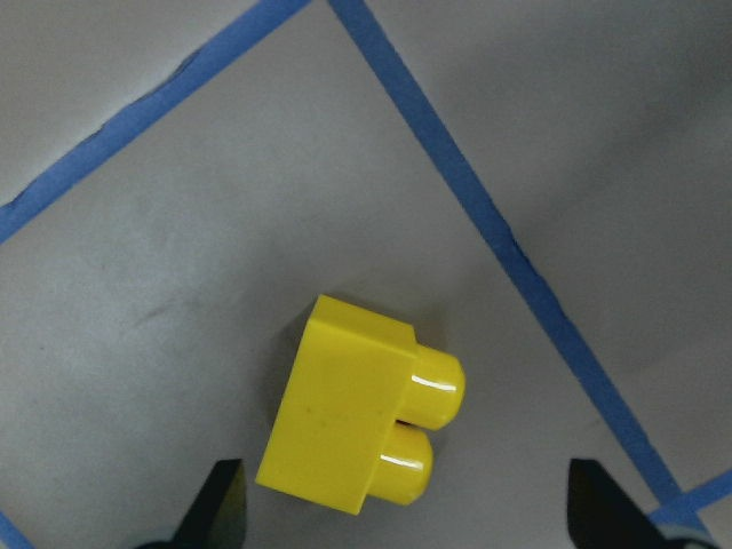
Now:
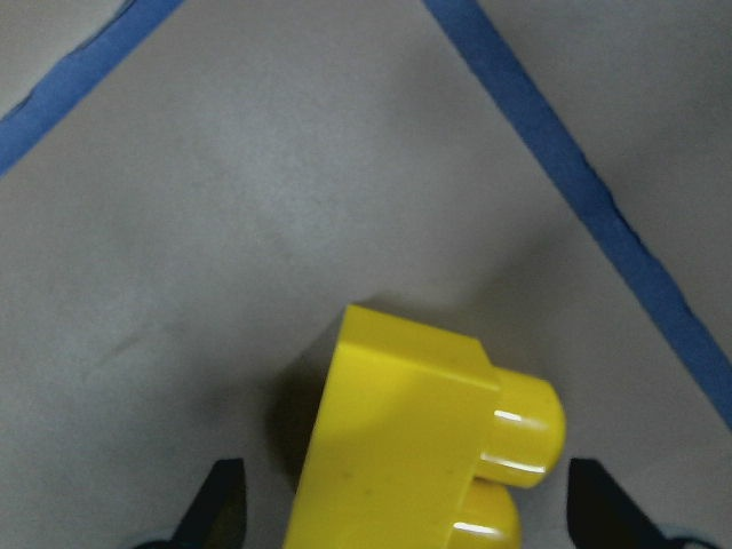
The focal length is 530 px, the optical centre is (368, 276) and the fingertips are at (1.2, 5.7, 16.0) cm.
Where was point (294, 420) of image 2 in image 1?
[276, 373]
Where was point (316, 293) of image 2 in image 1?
[298, 284]
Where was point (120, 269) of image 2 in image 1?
[155, 257]
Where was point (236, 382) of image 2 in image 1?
[234, 344]
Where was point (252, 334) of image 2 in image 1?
[249, 310]
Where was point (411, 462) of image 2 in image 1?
[354, 404]
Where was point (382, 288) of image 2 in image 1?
[346, 286]
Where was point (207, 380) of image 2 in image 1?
[213, 342]
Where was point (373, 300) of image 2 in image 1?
[339, 293]
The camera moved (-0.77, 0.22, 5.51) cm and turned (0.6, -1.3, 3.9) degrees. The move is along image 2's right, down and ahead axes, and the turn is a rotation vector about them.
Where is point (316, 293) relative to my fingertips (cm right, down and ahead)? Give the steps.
In image 1: (298, 284)
Lens distortion: small
With the camera's turn undone = (298, 284) rotated by (-0.6, 1.3, -3.9) degrees = (311, 294)
Shift in x = 311 − 316 = -5 px, too small to triangulate
Depth by eye ≈ 14.2 cm
Right of the camera = (x − centre x) × depth ÷ focal length = (316 − 368) × 14.2 ÷ 530 = -1.4 cm
Down from the camera = (y − centre y) × depth ÷ focal length = (293 − 276) × 14.2 ÷ 530 = 0.5 cm
From the fingertips = (right, down, depth) − fingertips = (-1.4, 0.5, 14.2) − (1.2, 5.7, 16.0) = (-2.6, -5.2, -1.8) cm
Is that point where the fingertips would close? no
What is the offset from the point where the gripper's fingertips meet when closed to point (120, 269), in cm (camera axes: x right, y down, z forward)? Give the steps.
In image 1: (155, 257)
Lens distortion: small
With the camera's turn undone = (155, 257) rotated by (-0.6, 1.3, -3.9) degrees = (168, 277)
Shift in x = 168 − 120 = 48 px
Pixels from centre = 168 − 368 = -200 px
Depth = (focal length × move right − pixels from centre × move ahead) ÷ shift = (530 × (-0.77) − (-200) × 5.51) ÷ 48 = (-408.1 − (-1102)) ÷ 48 = 693.9 ÷ 48 = 14.5 cm
Right of the camera = (x − centre x) × depth ÷ focal length = (120 − 368) × 14.5 ÷ 530 = -6.8 cm
Down from the camera = (y − centre y) × depth ÷ focal length = (269 − 276) × 14.5 ÷ 530 = -0.2 cm
From the fingertips = (right, down, depth) − fingertips = (-6.8, -0.2, 14.5) − (1.2, 5.7, 16.0) = (-8.0, -5.9, -1.5) cm
Is that point where the fingertips would close? no
